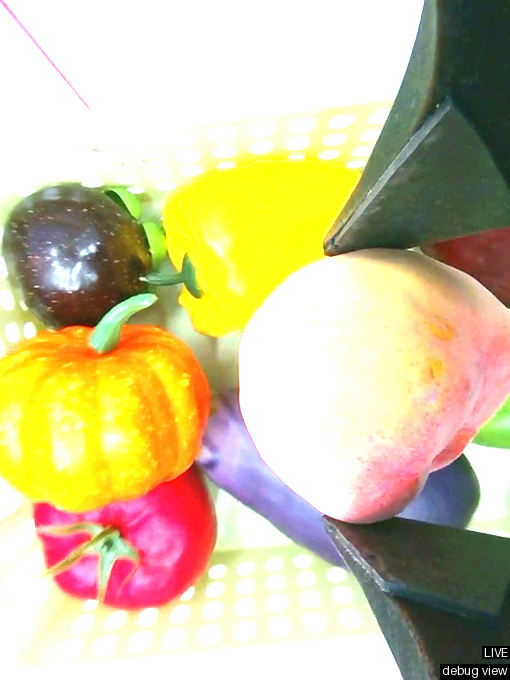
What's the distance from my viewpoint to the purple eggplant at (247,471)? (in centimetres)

19.4

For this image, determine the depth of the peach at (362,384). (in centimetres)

10.7

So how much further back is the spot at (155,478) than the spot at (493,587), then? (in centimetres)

7.2

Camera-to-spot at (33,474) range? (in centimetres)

15.2

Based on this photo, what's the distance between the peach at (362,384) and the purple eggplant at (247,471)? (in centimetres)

10.2

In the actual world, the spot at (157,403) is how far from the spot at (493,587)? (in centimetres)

10.9

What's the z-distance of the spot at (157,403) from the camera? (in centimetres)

15.8

